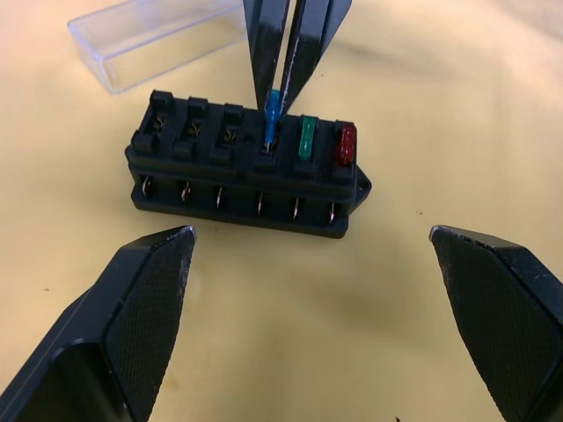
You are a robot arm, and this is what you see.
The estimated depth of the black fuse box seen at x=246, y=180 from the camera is 13.3 centimetres.
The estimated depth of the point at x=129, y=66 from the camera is 18.7 centimetres.
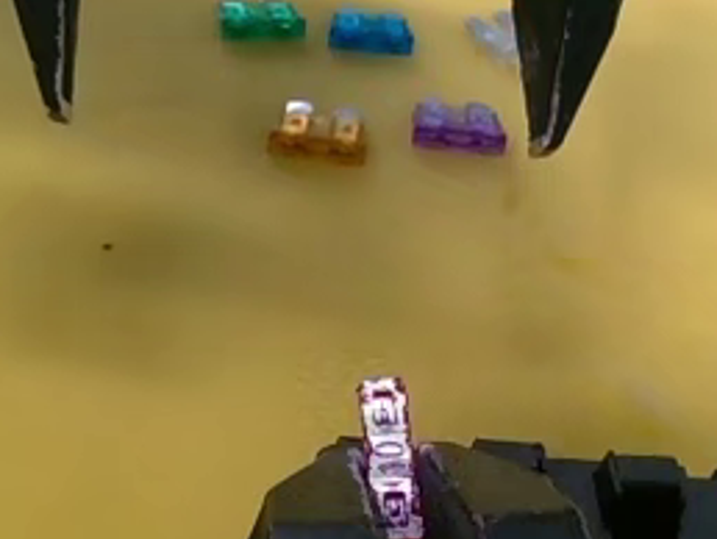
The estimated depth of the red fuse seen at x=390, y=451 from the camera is 10.7 centimetres.
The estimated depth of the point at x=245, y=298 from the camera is 18.9 centimetres.
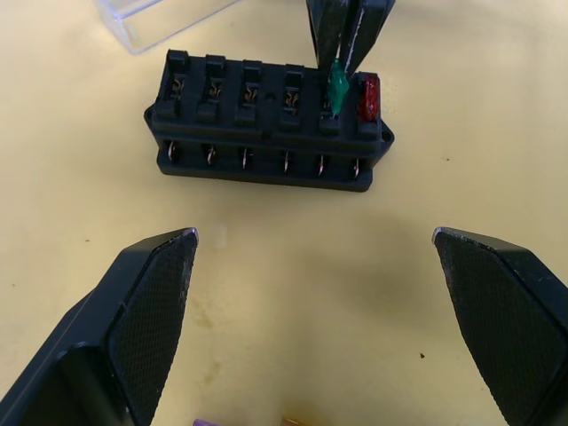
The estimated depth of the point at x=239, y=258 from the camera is 13.2 centimetres.
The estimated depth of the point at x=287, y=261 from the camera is 13.2 centimetres.
